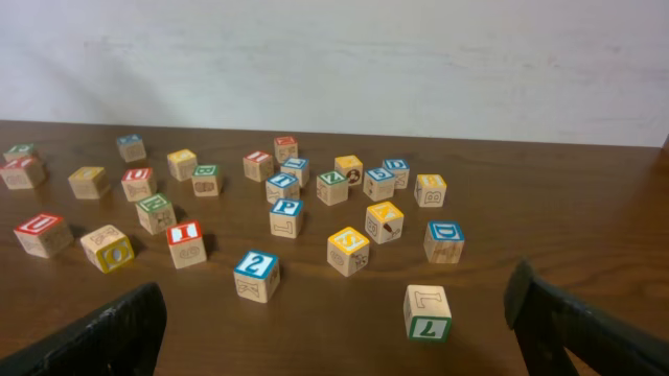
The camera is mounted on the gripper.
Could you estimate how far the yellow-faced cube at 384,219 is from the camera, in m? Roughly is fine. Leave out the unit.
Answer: 0.34
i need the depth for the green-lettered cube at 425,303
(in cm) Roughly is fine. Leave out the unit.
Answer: 26
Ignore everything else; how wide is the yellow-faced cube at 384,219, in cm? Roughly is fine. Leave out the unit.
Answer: 4
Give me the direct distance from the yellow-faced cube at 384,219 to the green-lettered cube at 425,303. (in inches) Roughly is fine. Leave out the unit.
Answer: 4
